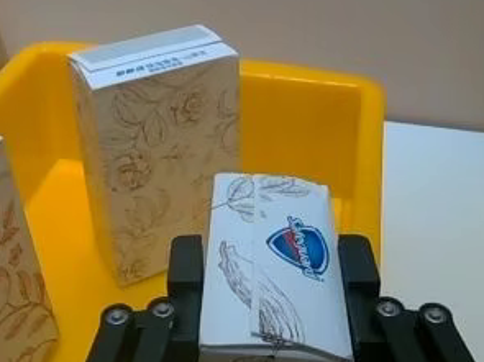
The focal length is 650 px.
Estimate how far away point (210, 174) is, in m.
0.277
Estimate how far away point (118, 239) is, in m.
0.269
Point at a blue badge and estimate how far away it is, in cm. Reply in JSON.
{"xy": [297, 243], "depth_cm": 16.2}
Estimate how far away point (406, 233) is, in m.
0.326
